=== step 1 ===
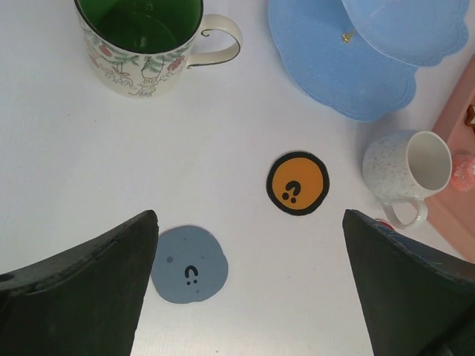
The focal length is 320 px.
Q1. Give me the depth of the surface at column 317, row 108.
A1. Approximately 43.5 centimeters

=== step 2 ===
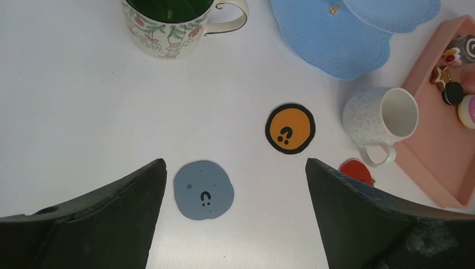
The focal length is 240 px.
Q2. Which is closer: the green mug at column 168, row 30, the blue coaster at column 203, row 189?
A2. The green mug

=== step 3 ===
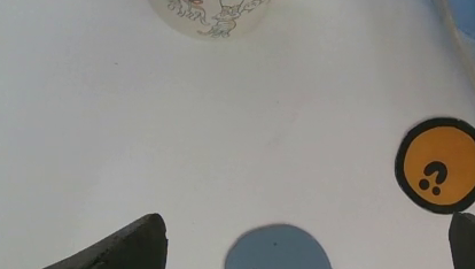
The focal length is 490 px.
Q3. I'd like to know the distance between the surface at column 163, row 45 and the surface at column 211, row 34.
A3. Approximately 3.8 centimeters

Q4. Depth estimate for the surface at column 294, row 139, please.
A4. Approximately 38.6 centimeters

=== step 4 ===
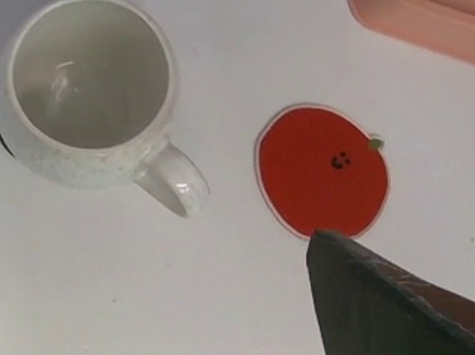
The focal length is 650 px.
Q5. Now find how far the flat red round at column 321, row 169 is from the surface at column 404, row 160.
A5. Approximately 5.6 centimeters

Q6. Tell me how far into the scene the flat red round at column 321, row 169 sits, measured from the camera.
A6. Approximately 41.4 centimeters

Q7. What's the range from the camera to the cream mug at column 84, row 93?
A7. Approximately 37.2 centimeters

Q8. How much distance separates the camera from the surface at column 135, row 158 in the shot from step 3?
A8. Approximately 37.0 centimeters

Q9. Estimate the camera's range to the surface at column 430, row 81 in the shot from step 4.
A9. Approximately 44.3 centimeters

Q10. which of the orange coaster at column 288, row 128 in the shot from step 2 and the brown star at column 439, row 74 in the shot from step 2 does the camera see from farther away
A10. The brown star

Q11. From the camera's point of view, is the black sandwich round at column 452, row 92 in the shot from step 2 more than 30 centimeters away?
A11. Yep

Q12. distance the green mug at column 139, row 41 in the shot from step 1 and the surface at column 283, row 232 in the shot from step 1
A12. Approximately 28.2 centimeters

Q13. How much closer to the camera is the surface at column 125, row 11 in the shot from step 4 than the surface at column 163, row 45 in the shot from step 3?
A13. 8.9 centimeters

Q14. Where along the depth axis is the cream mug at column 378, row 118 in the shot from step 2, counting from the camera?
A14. Approximately 34.8 centimeters

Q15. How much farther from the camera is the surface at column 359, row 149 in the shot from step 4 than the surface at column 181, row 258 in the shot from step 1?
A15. 6.5 centimeters

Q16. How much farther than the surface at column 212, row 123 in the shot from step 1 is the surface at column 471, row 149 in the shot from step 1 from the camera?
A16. Approximately 11.3 centimeters

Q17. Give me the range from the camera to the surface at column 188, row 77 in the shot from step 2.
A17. Approximately 35.1 centimeters

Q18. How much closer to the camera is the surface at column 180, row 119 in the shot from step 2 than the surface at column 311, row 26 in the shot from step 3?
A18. 6.3 centimeters

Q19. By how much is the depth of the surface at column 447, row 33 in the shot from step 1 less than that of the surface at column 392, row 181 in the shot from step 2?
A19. 8.3 centimeters

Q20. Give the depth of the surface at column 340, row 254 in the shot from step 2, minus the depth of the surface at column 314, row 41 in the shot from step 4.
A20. -32.2 centimeters

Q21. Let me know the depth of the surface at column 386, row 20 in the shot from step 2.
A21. Approximately 32.1 centimeters

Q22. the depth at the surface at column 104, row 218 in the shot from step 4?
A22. Approximately 37.2 centimeters

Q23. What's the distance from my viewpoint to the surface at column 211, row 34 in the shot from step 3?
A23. Approximately 38.0 centimeters

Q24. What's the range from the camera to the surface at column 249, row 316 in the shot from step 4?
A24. Approximately 39.2 centimeters

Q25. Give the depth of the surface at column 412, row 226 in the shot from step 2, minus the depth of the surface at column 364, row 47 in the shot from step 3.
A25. -35.2 centimeters

